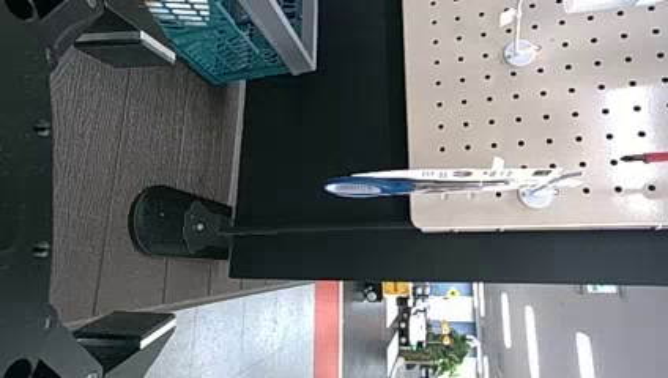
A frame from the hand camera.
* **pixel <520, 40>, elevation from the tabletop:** 41.8 cm.
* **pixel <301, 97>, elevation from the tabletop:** 12.0 cm.
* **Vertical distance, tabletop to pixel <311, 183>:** 14.0 cm.
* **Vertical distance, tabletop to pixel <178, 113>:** 0.0 cm.
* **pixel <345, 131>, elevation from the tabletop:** 19.0 cm.
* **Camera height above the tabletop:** 32.5 cm.
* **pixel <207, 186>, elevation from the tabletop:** 0.0 cm.
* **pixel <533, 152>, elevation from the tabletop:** 41.7 cm.
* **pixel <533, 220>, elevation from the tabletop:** 41.0 cm.
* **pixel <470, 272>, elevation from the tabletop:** 34.3 cm.
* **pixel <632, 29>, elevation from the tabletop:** 53.0 cm.
